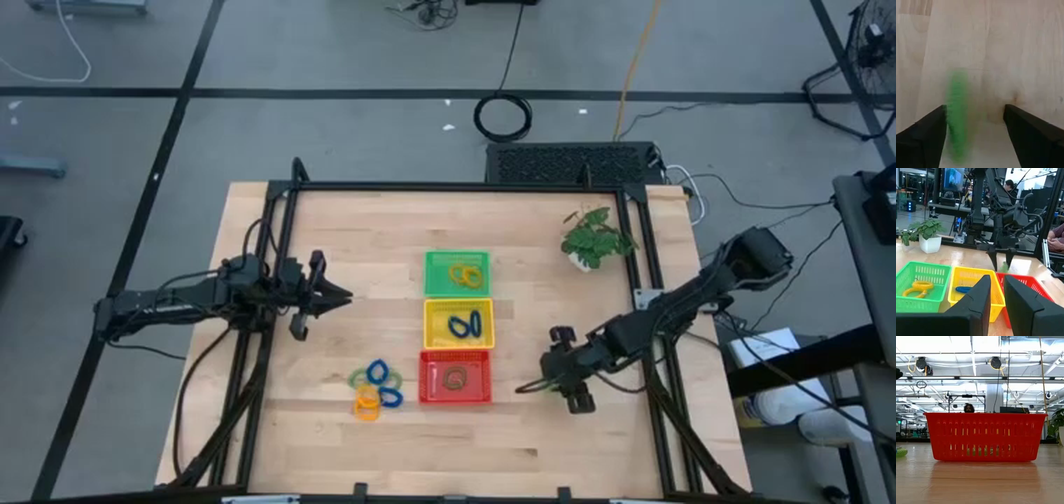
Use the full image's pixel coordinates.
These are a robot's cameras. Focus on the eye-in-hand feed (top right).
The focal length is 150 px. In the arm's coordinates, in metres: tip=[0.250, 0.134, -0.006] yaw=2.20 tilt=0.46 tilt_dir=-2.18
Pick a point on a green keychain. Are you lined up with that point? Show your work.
Green keychain: at (958, 101)
Spot straight below the gripper: (976, 111)
Gap right in the picture ≈ -0.012 m
Gap up in the picture ≈ 0.007 m
Picture right, in the arm's axes = (cos(yaw), sin(yaw)) = (cos(2.20), sin(2.20)) = (-0.589, 0.808)
Picture up, in the arm's axes = (-sin(yaw), cos(yaw)) = (-0.808, -0.589)
Move = gap right × picture right + gap up × picture up = -0.012 × (-0.589, 0.808) + 0.007 × (-0.808, -0.589) = (0.001, -0.014) m
New position = tip + move = (0.250, 0.134) + (0.001, -0.014) = (0.251, 0.120) m
Length of the move = √(0.001² + (-0.014)²) = 0.014 m
Lined up (within 0.02 m)? 0.014 < 0.02, so yes
